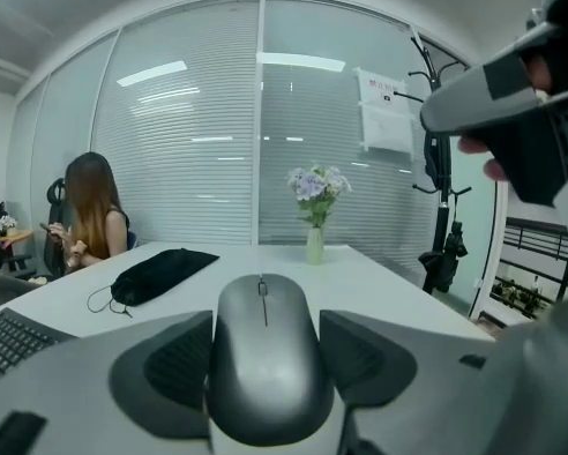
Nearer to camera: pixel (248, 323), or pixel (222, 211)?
Pixel (248, 323)
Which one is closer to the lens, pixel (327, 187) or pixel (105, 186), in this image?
Pixel (327, 187)
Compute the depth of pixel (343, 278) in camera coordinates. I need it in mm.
471 mm
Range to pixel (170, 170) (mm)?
729 mm
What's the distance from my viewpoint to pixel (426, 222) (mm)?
895 mm
